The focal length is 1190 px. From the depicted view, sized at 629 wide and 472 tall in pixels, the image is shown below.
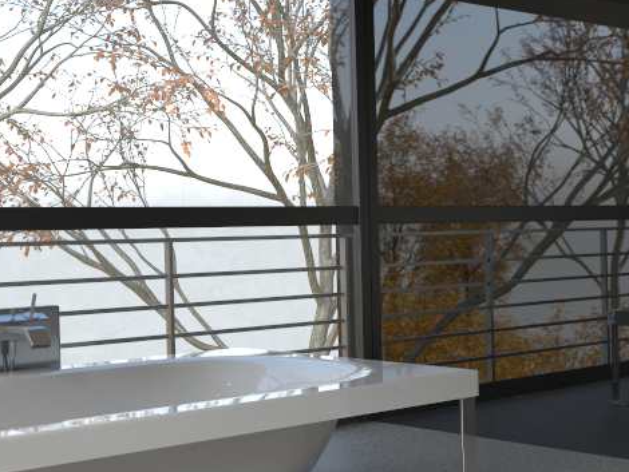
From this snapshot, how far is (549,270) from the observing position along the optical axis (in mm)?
5023

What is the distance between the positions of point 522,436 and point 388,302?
1041 mm

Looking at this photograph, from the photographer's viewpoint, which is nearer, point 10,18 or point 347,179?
point 10,18

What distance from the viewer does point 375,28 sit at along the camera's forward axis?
5891mm

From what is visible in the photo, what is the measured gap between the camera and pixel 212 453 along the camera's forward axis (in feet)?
11.2

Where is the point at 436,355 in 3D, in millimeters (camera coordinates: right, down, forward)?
(579, 564, 5590)

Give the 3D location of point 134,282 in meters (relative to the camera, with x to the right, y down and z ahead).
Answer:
(-2.97, 0.78, 20.33)

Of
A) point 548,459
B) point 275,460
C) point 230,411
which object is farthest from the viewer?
point 548,459

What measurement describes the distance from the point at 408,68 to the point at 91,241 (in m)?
3.18

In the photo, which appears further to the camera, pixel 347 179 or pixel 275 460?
pixel 347 179

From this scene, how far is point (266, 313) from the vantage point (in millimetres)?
7483

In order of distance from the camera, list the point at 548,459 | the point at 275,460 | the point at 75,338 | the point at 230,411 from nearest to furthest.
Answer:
the point at 230,411 < the point at 275,460 < the point at 548,459 < the point at 75,338

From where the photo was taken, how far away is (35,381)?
4093mm

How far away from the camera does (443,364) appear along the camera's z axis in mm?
5555

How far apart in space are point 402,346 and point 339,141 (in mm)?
4778

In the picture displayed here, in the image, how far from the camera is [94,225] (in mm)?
5068

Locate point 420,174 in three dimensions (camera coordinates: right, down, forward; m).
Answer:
(0.51, -0.29, 5.65)

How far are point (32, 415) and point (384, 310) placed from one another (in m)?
2.25

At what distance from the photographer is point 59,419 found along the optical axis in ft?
13.4

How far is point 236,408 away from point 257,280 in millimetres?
4309

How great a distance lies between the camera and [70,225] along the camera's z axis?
501cm

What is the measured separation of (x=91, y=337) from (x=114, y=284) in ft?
1.07

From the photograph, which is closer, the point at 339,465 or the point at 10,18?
the point at 339,465
